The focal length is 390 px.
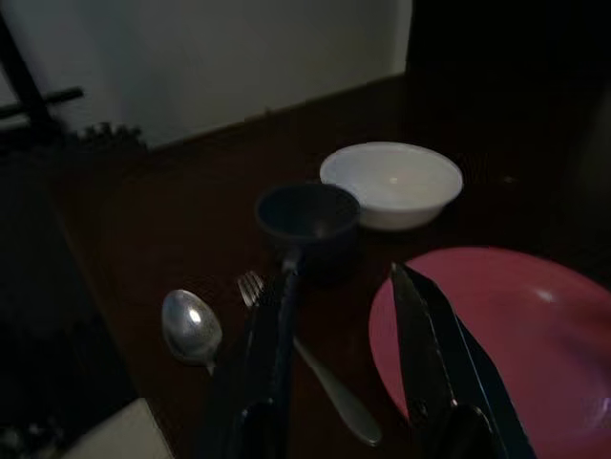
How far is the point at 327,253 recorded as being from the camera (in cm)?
34.6

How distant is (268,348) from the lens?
2.91 inches

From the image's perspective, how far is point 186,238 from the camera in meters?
0.430

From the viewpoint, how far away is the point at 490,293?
34.5cm

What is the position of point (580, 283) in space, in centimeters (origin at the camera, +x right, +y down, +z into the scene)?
(23.4, 4.9, 33.6)

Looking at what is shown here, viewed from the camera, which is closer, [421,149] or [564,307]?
[564,307]

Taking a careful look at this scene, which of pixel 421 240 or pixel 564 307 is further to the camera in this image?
pixel 421 240

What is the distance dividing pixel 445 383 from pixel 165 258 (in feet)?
1.250

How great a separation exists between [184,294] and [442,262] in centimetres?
23.8

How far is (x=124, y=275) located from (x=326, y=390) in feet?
0.778

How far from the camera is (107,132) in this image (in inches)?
42.19

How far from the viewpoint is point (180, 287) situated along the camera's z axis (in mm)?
374

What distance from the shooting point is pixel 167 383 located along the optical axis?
0.301m

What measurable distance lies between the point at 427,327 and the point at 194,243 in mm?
374

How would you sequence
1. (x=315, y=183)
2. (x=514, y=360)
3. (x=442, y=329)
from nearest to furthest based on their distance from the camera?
(x=442, y=329) → (x=514, y=360) → (x=315, y=183)

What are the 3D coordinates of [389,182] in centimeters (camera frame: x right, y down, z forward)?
(9.6, -5.6, 48.0)

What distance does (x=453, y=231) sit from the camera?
0.434 metres

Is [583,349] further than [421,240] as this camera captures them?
No

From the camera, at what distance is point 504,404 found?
0.067 metres

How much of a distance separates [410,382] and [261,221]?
28.5 centimetres

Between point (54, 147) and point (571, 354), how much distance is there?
1156mm

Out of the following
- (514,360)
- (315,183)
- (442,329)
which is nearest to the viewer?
(442,329)

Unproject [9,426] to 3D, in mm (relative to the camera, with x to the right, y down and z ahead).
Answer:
(-622, 409, 796)
